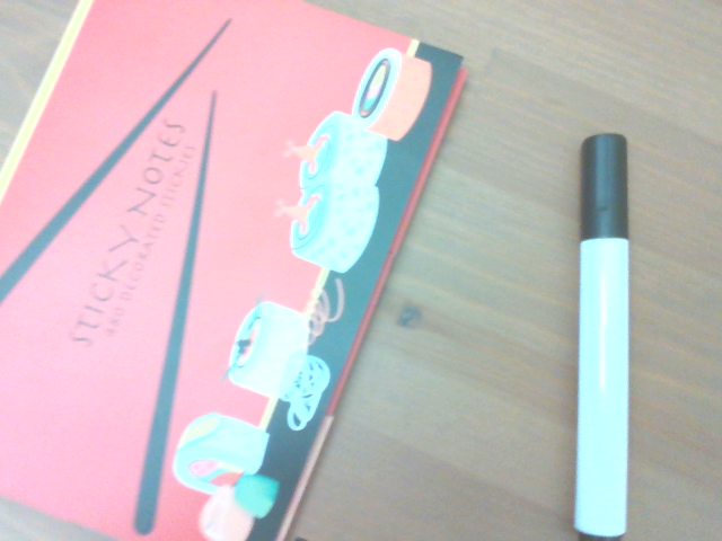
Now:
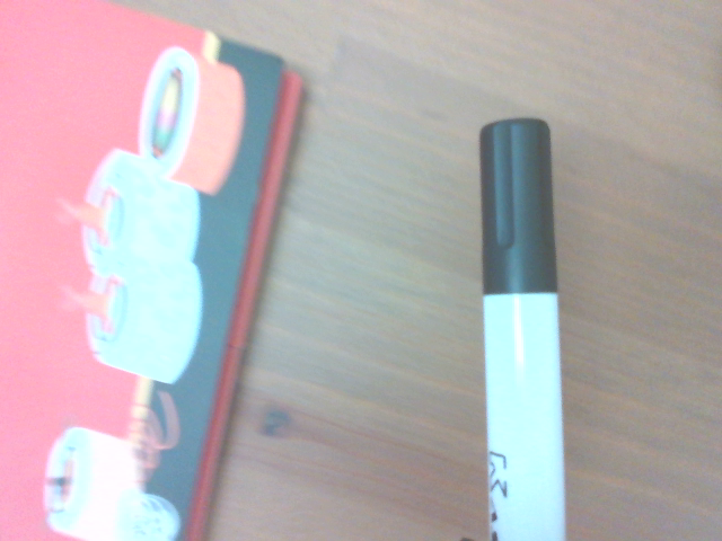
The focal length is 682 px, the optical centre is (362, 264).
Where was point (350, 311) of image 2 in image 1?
[477, 238]
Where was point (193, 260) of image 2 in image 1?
[376, 185]
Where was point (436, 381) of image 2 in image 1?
[540, 296]
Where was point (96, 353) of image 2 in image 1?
[292, 248]
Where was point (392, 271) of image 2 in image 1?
[511, 209]
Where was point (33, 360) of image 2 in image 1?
[246, 255]
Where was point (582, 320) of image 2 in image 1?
[654, 255]
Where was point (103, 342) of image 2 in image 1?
[299, 240]
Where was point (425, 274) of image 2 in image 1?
[537, 213]
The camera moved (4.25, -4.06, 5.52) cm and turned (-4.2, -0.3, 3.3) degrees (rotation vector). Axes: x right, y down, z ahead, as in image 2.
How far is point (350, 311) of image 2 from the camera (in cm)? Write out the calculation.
In image 1: (477, 238)
Lens distortion: small
Corrected for the turn = (477, 238) rotated by (4.2, 0.3, -3.3) degrees = (478, 181)
Parallax in y = 181 - 311 = -130 px
Pixels from centre = 181 - 264 = -83 px
Depth = (focal length × move down - pixels from centre × move ahead) / parallax = (682 × (-4.06) - (-83) × 5.52) / (-130) = (-2768.92 - (-458.16)) / (-130) = -2310.76 / (-130) = 17.8 cm
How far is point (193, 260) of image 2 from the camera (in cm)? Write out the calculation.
In image 1: (376, 185)
Lens distortion: small
Corrected for the turn = (376, 185) rotated by (4.2, 0.3, -3.3) degrees = (374, 133)
Parallax in x = 374 - 193 = 181 px
Pixels from centre = 374 - 362 = 12 px
Depth = (focal length × move right - pixels from centre × move ahead) / parallax = (682 × 4.25 - 12 × 5.52) / 181 = (2898.5 - 66.24) / 181 = 2832.26 / 181 = 15.6 cm
